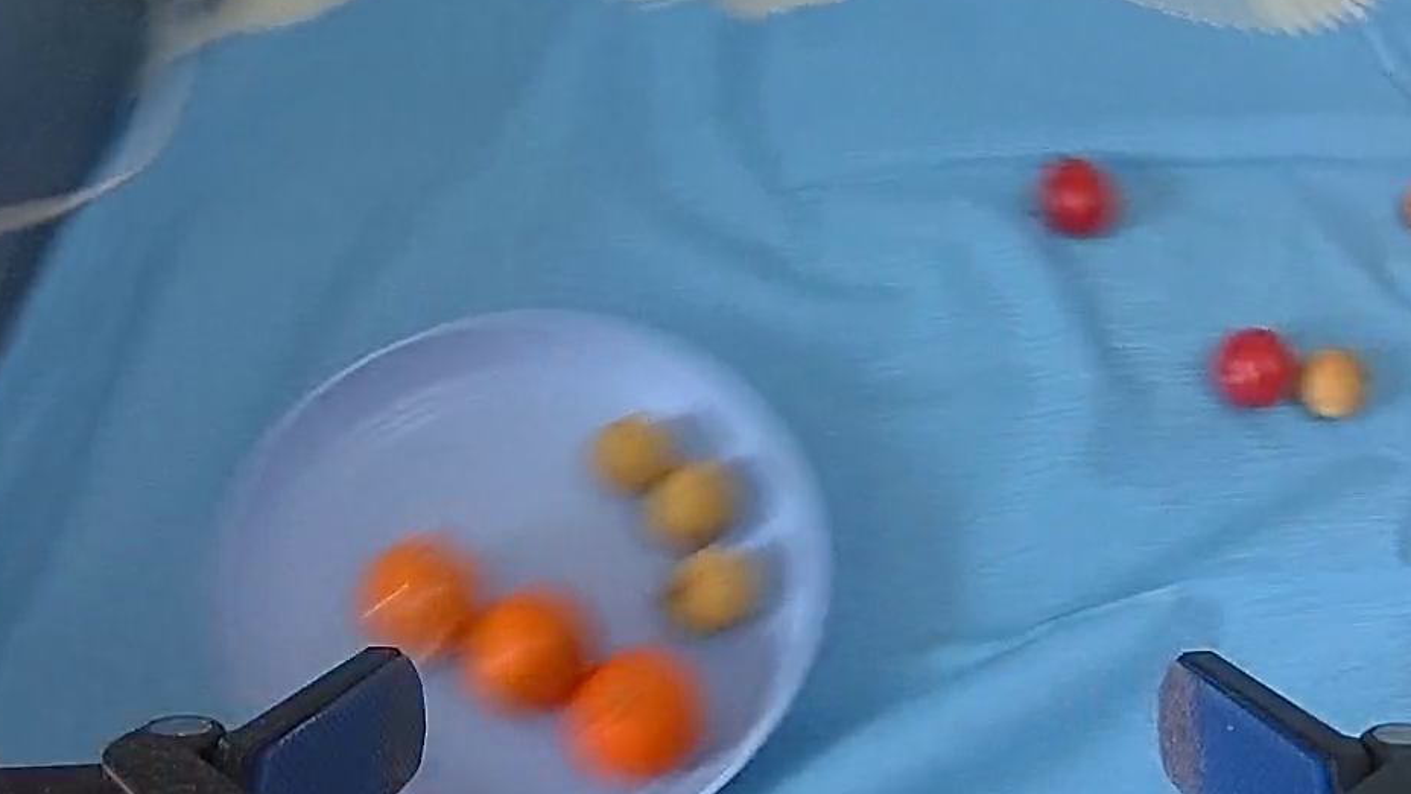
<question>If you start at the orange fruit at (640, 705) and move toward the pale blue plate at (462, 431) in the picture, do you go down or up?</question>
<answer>Up.</answer>
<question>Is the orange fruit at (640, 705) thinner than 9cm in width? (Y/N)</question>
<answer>Y.</answer>
